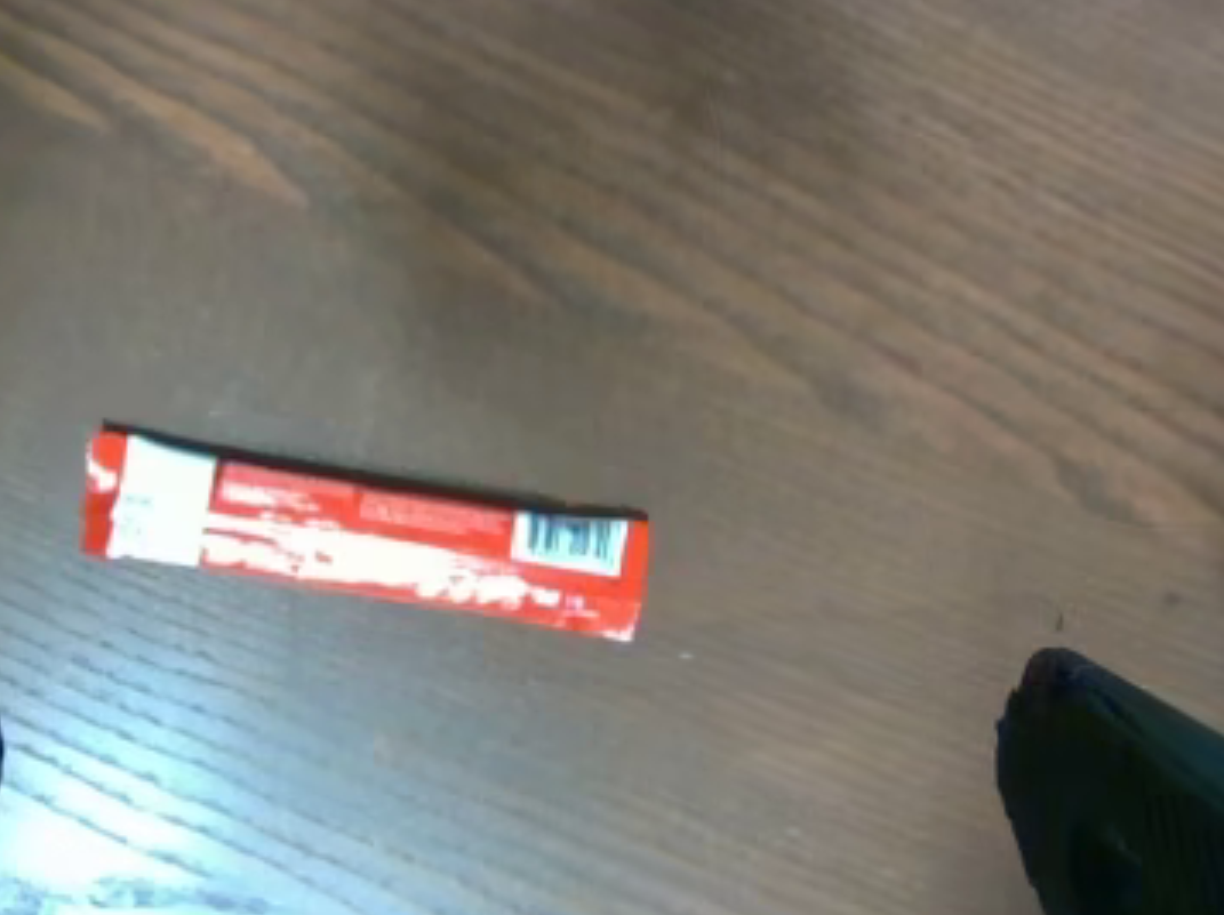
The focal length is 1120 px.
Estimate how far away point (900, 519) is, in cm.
33.6
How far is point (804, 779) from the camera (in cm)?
32.2
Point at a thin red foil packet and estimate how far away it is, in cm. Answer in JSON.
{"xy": [197, 505], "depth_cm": 31.2}
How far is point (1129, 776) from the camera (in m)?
0.076
